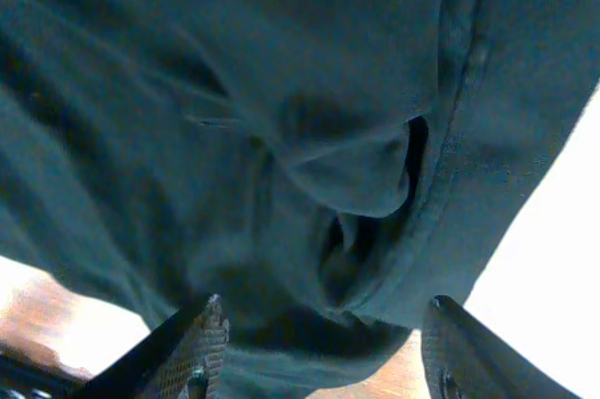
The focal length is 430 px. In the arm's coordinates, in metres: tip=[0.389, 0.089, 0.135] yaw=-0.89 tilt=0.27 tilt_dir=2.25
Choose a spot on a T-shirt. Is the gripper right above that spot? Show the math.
T-shirt: at (238, 157)
Spot straight below the gripper: (388, 141)
Offset right in the picture ~ -0.092 m
Offset up in the picture ~ -0.036 m
Picture right, in the arm's axes = (cos(yaw), sin(yaw)) = (cos(-0.89), sin(-0.89)) = (0.629, -0.777)
Picture up, in the arm's axes = (-sin(yaw), cos(yaw)) = (0.777, 0.629)
Move = offset right * picture right + offset up * picture up = -0.092 * (0.629, -0.777) + (-0.036) * (0.777, 0.629) = (-0.086, 0.049) m
Target = tip + move = (0.389, 0.089) + (-0.086, 0.049) = (0.303, 0.138) m
Length of the move = sqrt((-0.086)**2 + 0.049**2) = 0.099 m
Lined up (within 0.02 m)? 0.099 >= 0.02, so no
